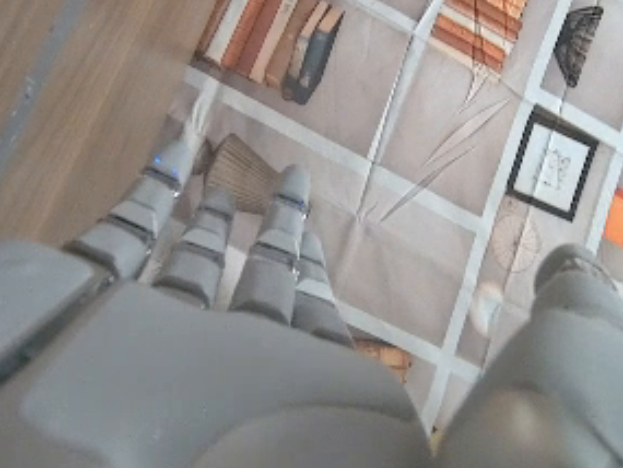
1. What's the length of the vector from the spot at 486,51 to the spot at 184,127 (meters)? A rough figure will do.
approx. 0.37 meters
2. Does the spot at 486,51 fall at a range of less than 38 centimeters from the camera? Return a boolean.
false
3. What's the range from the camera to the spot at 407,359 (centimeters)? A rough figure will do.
approx. 55 centimeters
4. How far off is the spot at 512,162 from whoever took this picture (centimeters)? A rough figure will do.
approx. 58 centimeters
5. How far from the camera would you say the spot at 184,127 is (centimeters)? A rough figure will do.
approx. 52 centimeters
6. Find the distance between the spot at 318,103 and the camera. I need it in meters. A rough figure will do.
approx. 0.55 meters
